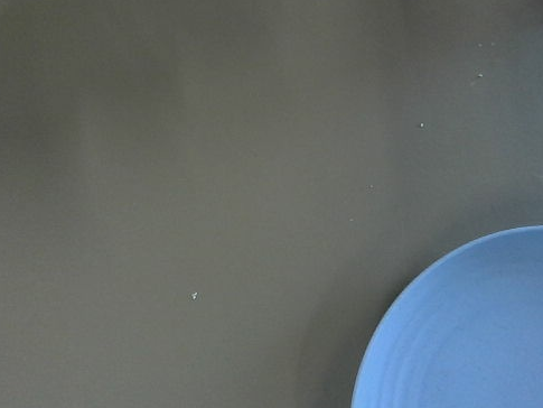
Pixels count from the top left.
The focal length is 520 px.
The surface at (396, 238) appears at a camera distance of 0.312 meters.
In this image, the depth of the surface at (10, 83) is roughly 0.314 meters.
The distance from the camera to the surface at (15, 79) is 0.315 meters.
The distance between the lens and the surface at (494, 141) is 0.316 meters.
The camera sees the surface at (80, 52) at a depth of 0.316 meters.
The direct distance between the surface at (3, 401) and the surface at (10, 83) works out to 0.185 meters.
The distance from the camera to the surface at (35, 167) is 0.312 meters.
In camera coordinates, the surface at (3, 401) has a depth of 0.304 meters.
